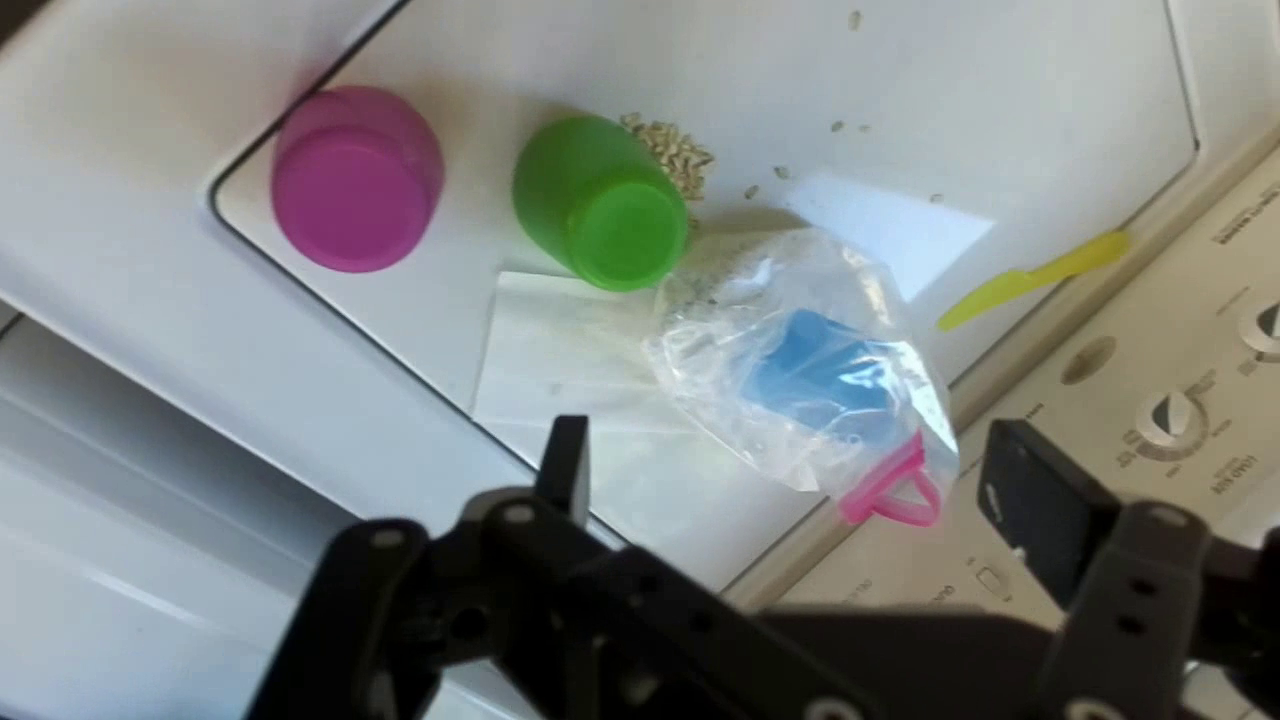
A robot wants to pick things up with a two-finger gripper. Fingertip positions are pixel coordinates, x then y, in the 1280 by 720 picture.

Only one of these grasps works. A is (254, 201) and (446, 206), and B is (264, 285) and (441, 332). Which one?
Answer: A

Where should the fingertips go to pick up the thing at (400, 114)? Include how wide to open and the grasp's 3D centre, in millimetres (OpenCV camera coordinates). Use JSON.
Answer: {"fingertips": [[246, 175], [452, 178]], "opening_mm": 79, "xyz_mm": [-120, -76, 302]}

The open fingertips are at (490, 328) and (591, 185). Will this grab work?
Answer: No

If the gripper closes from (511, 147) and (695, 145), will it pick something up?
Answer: No

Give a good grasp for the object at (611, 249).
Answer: [[549, 277], [657, 135]]

